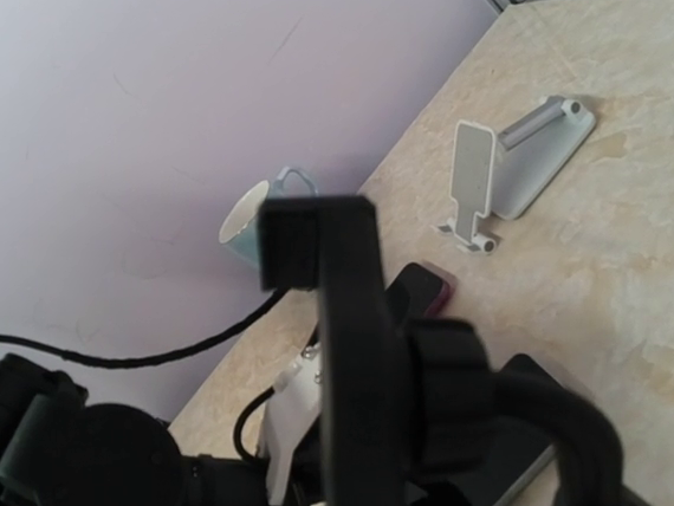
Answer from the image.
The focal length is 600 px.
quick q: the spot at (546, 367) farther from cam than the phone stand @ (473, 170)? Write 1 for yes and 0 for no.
0

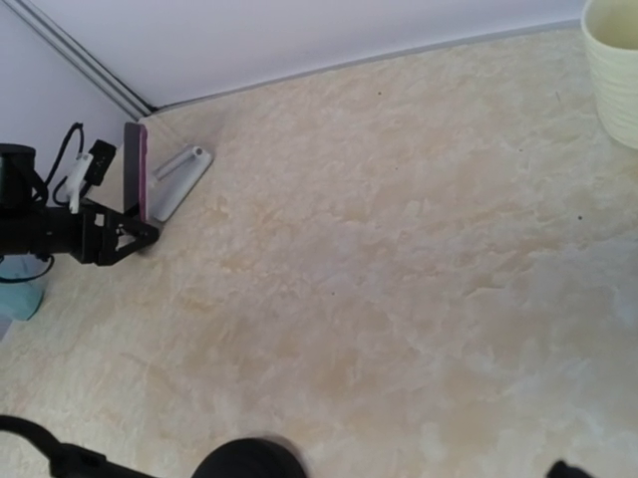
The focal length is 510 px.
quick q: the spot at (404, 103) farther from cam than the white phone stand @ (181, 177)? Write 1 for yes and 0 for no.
0

